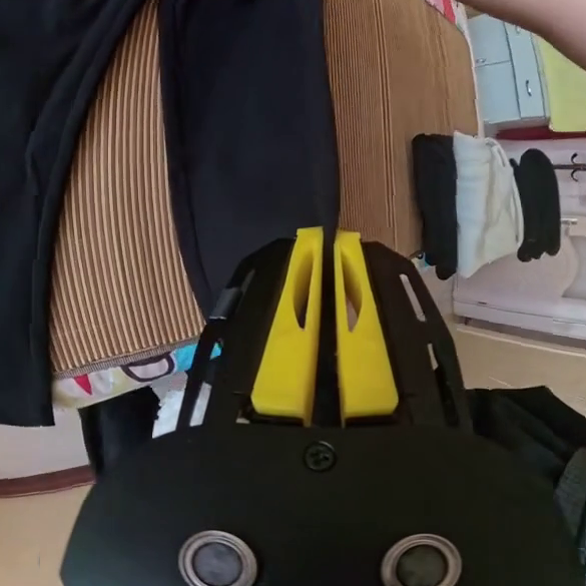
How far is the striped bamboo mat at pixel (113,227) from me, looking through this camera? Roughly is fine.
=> 0.25 meters
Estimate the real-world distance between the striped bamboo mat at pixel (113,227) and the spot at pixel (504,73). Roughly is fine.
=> 1.96 meters
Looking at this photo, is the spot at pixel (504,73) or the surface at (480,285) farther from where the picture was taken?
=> the surface at (480,285)
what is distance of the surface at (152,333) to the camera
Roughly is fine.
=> 0.29 meters
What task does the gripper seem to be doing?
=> It seems to be handling a dark piece of clothing, perhaps to fold or straighten it.
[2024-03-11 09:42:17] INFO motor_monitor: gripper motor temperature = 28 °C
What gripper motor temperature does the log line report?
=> The log line reports a gripper motor temperature of 28 °C.
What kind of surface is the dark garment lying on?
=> It is lying on a brown striped mat that looks like it covers a bed.
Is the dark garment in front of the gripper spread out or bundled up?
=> Spread out
